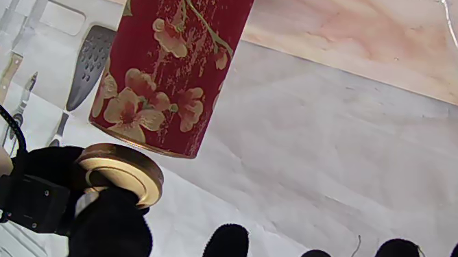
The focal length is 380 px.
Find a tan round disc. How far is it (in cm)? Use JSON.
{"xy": [112, 162], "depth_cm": 35.5}
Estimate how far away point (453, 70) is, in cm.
36.3
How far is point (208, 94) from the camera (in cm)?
31.4
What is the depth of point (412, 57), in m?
0.370
